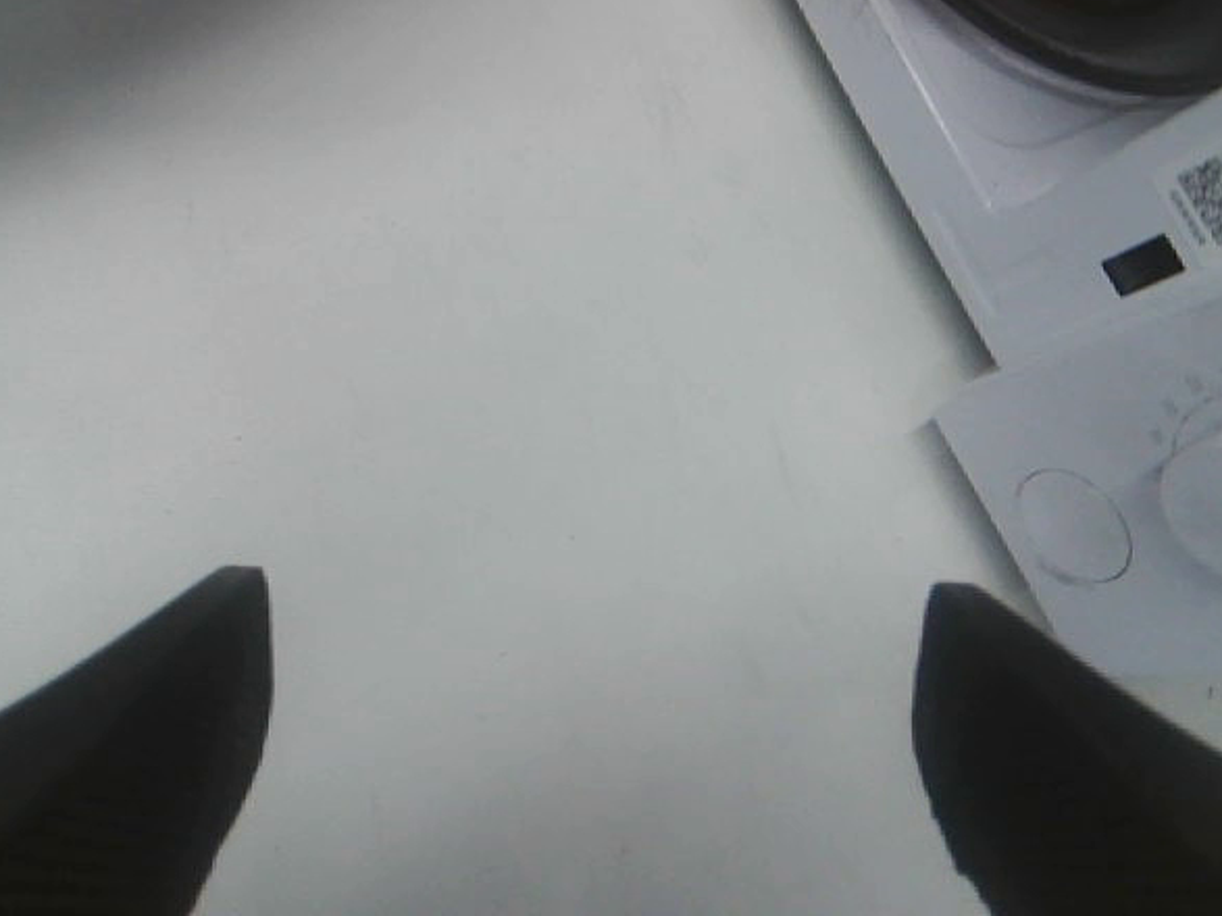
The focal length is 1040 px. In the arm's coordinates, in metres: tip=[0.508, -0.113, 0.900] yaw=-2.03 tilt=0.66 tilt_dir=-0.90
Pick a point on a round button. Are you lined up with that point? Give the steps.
Round button: pixel (1077, 531)
Going straight down, the gripper lands at: (397, 633)
Offset right in the image ≈ 0.185 m
Offset up in the image ≈ 0.028 m
Image right, in the arm's axes = (cos(yaw), sin(yaw)) = (cos(-2.03), sin(-2.03)) = (-0.443, -0.896)
Image up, in the arm's axes = (-sin(yaw), cos(yaw)) = (0.896, -0.443)
Move = offset right * image right + offset up * image up = 0.185 * (-0.443, -0.896) + 0.028 * (0.896, -0.443) = (-0.057, -0.178) m
Target = tip + move = (0.508, -0.113) + (-0.057, -0.178) = (0.451, -0.291) m
Length of the move = sqrt((-0.057)^2 + (-0.178)^2) = 0.187 m
Lined up (within 0.02 m)? 0.187 >= 0.02, so no
